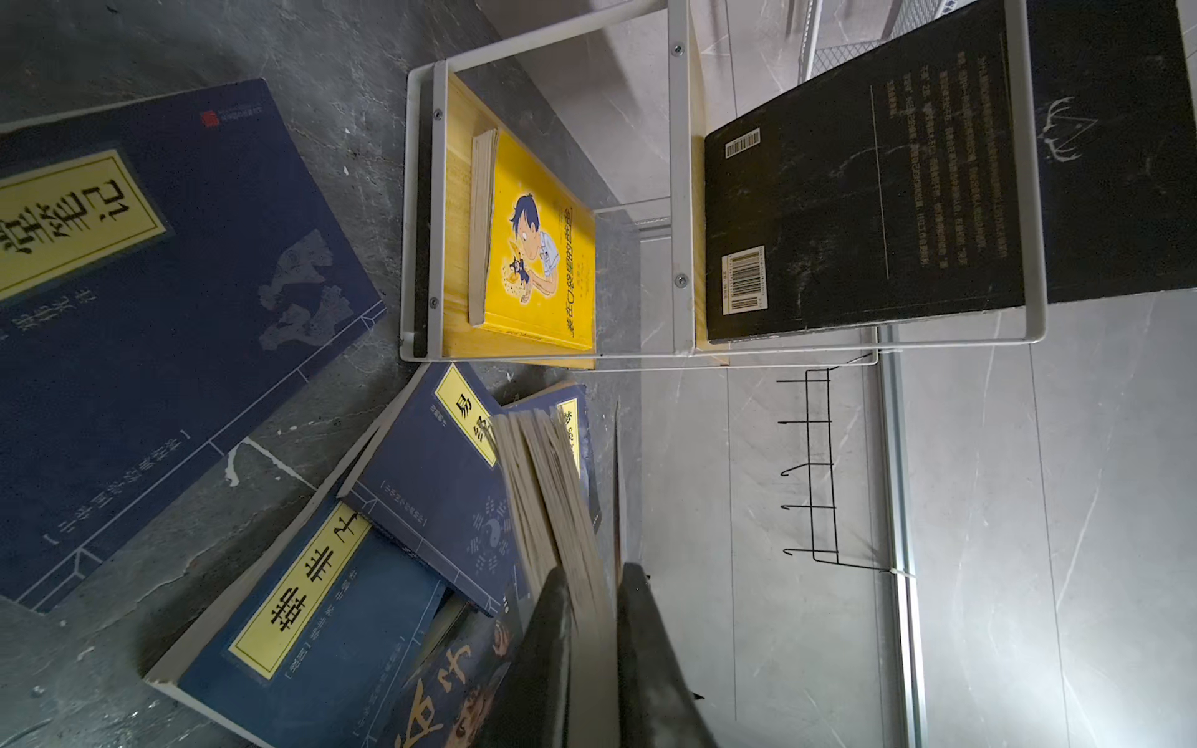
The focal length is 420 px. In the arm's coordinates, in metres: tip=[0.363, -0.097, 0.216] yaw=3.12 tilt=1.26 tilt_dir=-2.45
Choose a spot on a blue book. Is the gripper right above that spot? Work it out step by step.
Blue book: at (184, 284)
Going straight down, the gripper lands at: (136, 536)
Error right in the picture ≈ -0.003 m
Error up in the picture ≈ 0.097 m
Picture right, in the arm's axes = (cos(yaw), sin(yaw)) = (cos(3.12), sin(3.12)) = (-1.000, 0.022)
Picture up, in the arm's axes = (-sin(yaw), cos(yaw)) = (-0.022, -1.000)
Move = error right × picture right + error up × picture up = -0.003 × (-1.000, 0.022) + 0.097 × (-0.022, -1.000) = (0.001, -0.097) m
Goal = tip + move = (0.363, -0.097) + (0.001, -0.097) = (0.364, -0.194) m
Distance to move = √(0.001² + (-0.097)²) = 0.097 m
Lined up (within 0.02 m)? 0.097 ≥ 0.02, so no
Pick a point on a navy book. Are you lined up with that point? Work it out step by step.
Navy book: at (297, 668)
Going straight down, the gripper lands at: (136, 536)
Error right in the picture ≈ 0.069 m
Error up in the picture ≈ -0.070 m
Picture right, in the arm's axes = (cos(yaw), sin(yaw)) = (cos(3.12), sin(3.12)) = (-1.000, 0.022)
Picture up, in the arm's axes = (-sin(yaw), cos(yaw)) = (-0.022, -1.000)
Move = error right × picture right + error up × picture up = 0.069 × (-1.000, 0.022) + (-0.070) × (-0.022, -1.000) = (-0.067, 0.072) m
Goal = tip + move = (0.363, -0.097) + (-0.067, 0.072) = (0.296, -0.025) m
Distance to move = √((-0.067)² + 0.072²) = 0.098 m
Lined up (within 0.02 m)? 0.098 ≥ 0.02, so no
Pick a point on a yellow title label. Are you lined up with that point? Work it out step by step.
Yellow title label: at (268, 637)
Going straight down, the gripper lands at: (136, 536)
Error right in the picture ≈ 0.051 m
Error up in the picture ≈ -0.050 m
Picture right, in the arm's axes = (cos(yaw), sin(yaw)) = (cos(3.12), sin(3.12)) = (-1.000, 0.022)
Picture up, in the arm's axes = (-sin(yaw), cos(yaw)) = (-0.022, -1.000)
Move = error right × picture right + error up × picture up = 0.051 × (-1.000, 0.022) + (-0.050) × (-0.022, -1.000) = (-0.050, 0.051) m
Goal = tip + move = (0.363, -0.097) + (-0.050, 0.051) = (0.313, -0.046) m
Distance to move = √((-0.050)² + 0.051²) = 0.071 m
Lined up (within 0.02 m)? 0.071 ≥ 0.02, so no
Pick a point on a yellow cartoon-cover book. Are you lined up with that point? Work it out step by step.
Yellow cartoon-cover book: at (538, 253)
Going straight down, the gripper lands at: (136, 536)
Error right in the picture ≈ 0.222 m
Error up in the picture ≈ 0.199 m
Picture right, in the arm's axes = (cos(yaw), sin(yaw)) = (cos(3.12), sin(3.12)) = (-1.000, 0.022)
Picture up, in the arm's axes = (-sin(yaw), cos(yaw)) = (-0.022, -1.000)
Move = error right × picture right + error up × picture up = 0.222 × (-1.000, 0.022) + 0.199 × (-0.022, -1.000) = (-0.226, -0.194) m
Goal = tip + move = (0.363, -0.097) + (-0.226, -0.194) = (0.137, -0.291) m
Distance to move = √((-0.226)² + (-0.194)²) = 0.298 m
Lined up (within 0.02 m)? 0.298 ≥ 0.02, so no
